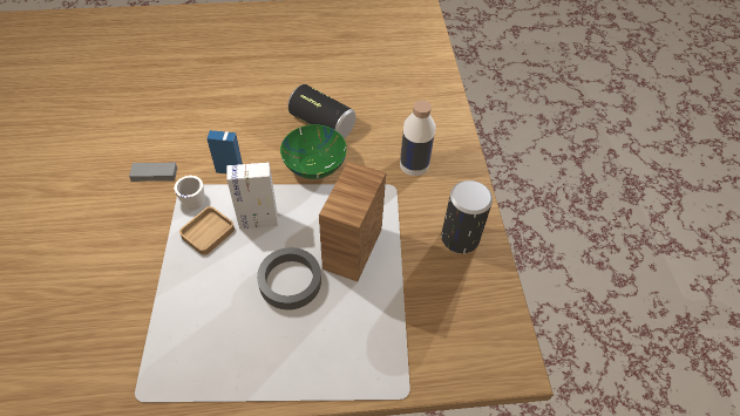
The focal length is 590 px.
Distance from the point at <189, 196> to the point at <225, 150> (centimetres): 10
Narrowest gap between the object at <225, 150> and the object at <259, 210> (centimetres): 9
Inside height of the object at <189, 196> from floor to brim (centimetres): 4
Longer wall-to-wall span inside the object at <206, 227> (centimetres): 7
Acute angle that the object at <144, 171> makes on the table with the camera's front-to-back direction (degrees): 85
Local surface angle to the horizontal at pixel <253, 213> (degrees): 90
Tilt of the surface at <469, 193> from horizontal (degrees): 0
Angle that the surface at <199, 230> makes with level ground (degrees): 1
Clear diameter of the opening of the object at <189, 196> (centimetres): 4
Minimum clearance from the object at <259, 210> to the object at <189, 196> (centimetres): 7
